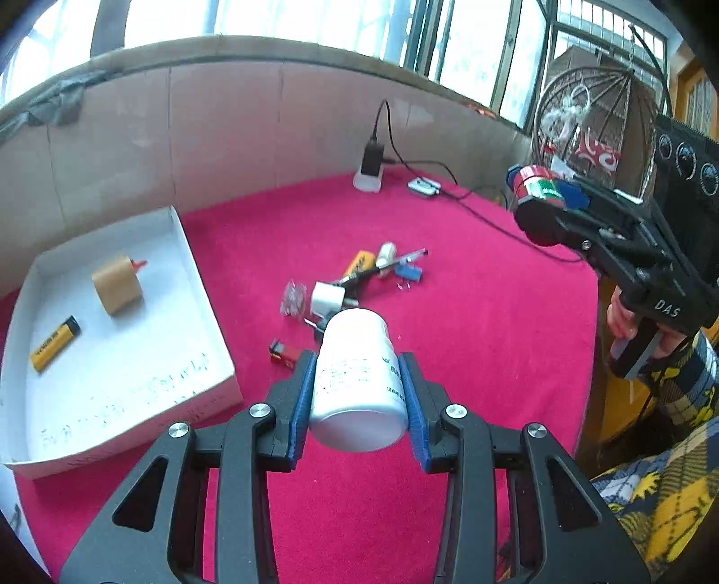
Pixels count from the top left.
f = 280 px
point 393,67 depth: 54 cm
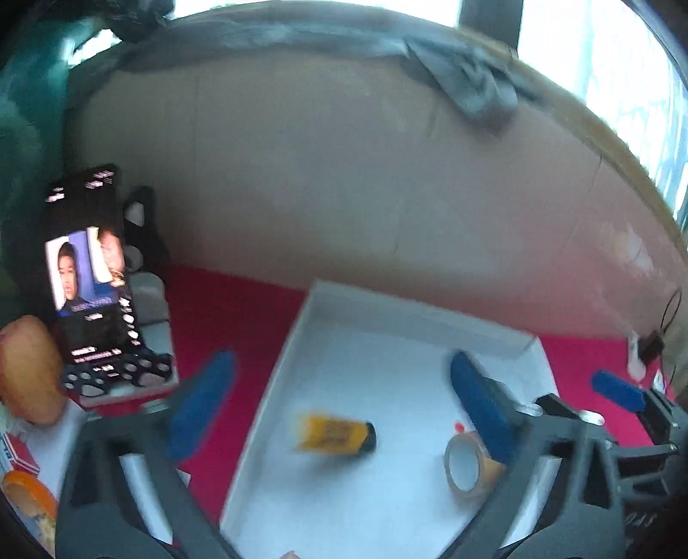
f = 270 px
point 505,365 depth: 24 cm
